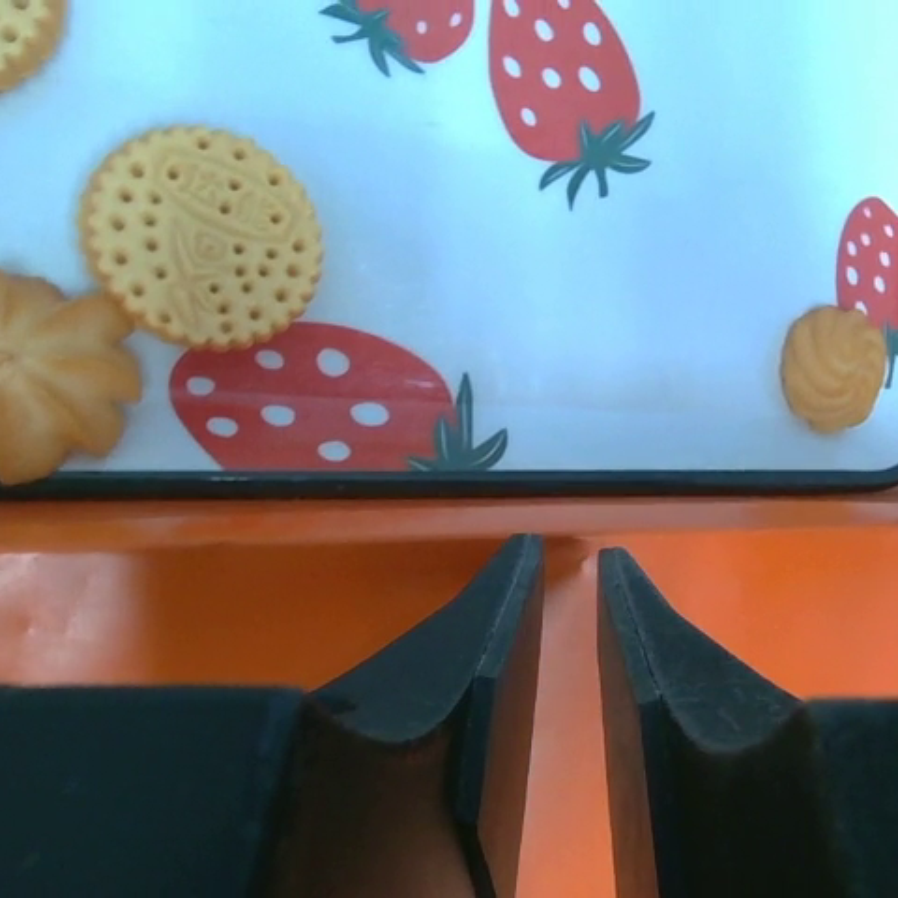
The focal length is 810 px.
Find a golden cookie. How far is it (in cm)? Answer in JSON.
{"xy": [201, 219], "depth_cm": 17.2}
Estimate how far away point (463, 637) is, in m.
0.095
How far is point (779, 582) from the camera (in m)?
0.181
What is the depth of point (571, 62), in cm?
22.0
